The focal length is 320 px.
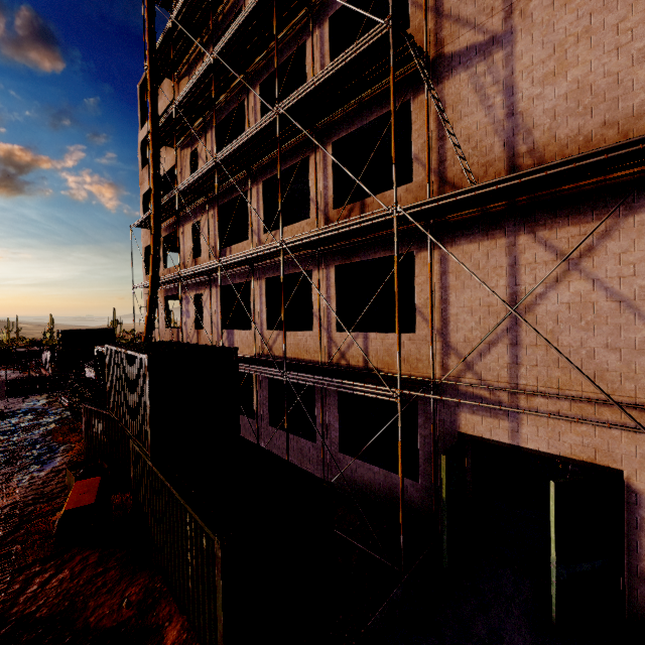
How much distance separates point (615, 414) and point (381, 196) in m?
7.24

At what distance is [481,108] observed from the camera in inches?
286

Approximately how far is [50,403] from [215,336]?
692 inches

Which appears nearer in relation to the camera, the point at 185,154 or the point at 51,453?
the point at 51,453

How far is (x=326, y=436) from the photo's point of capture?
1115 cm

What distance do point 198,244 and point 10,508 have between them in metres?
14.7

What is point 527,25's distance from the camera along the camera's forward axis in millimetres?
6578

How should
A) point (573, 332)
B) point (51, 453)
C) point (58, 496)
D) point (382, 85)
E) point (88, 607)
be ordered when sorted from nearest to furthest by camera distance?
point (573, 332), point (88, 607), point (382, 85), point (58, 496), point (51, 453)

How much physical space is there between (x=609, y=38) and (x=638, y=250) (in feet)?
12.5

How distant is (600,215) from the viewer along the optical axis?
588cm

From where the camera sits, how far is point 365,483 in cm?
997

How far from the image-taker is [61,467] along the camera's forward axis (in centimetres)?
1359

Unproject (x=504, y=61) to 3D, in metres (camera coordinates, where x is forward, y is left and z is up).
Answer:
(6.90, -3.89, 5.57)

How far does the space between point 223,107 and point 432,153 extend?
1220cm

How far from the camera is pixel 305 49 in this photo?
11.7 meters

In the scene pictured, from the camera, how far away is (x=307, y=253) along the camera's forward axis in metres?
11.5

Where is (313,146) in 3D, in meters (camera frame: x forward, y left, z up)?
(11.13, 0.30, 6.07)

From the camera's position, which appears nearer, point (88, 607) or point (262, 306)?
point (88, 607)

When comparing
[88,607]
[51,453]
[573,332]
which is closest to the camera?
[573,332]

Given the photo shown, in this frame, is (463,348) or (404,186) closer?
(463,348)

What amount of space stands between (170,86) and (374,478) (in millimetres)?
24541

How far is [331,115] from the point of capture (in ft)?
33.4

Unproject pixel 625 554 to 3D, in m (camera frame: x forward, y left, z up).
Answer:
(5.77, -5.42, -4.16)
